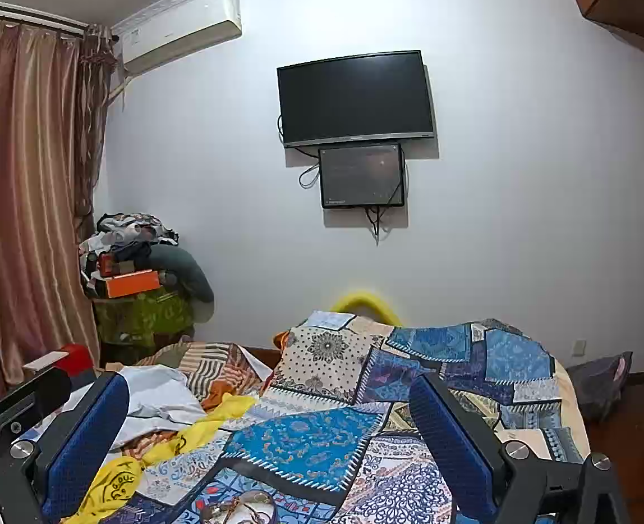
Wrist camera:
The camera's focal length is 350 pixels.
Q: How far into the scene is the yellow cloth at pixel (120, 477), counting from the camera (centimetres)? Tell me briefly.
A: In this image, the depth of the yellow cloth at pixel (120, 477) is roughly 55.4cm.
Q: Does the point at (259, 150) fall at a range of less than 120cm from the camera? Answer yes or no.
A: no
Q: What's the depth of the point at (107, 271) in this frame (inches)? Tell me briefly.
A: Looking through the camera, the point at (107, 271) is about 62.5in away.
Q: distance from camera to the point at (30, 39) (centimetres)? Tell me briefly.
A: The point at (30, 39) lies at roughly 125.1cm from the camera.
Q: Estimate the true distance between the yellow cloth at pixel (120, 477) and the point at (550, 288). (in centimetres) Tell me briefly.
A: The distance from the yellow cloth at pixel (120, 477) to the point at (550, 288) is 187.4cm.
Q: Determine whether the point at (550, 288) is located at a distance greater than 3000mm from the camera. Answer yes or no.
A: no
